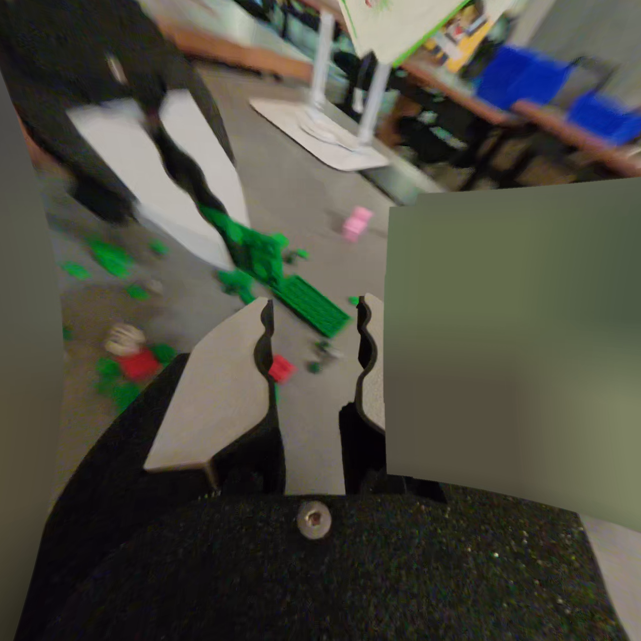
Camera-to-point at (581, 112) range?
=> ~119 centimeters
How far from the camera would you say the point at (154, 34) is?
=> ~15 centimeters
Is it the point at (139, 28) or the point at (331, 188) that's closer to the camera?
=> the point at (139, 28)
Find the distance between the point at (154, 175) and the point at (581, 112).
=> ~174 centimeters
The point at (520, 42) or the point at (154, 175), which one's closer?
=> the point at (154, 175)
is the point at (326, 474) further away than 10 centimeters from cam
=> yes
